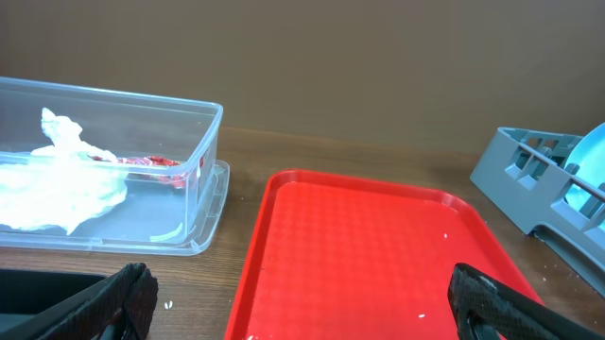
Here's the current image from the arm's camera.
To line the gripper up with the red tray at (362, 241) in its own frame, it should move 72 mm right and 170 mm down.
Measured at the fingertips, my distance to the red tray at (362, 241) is 294 mm.
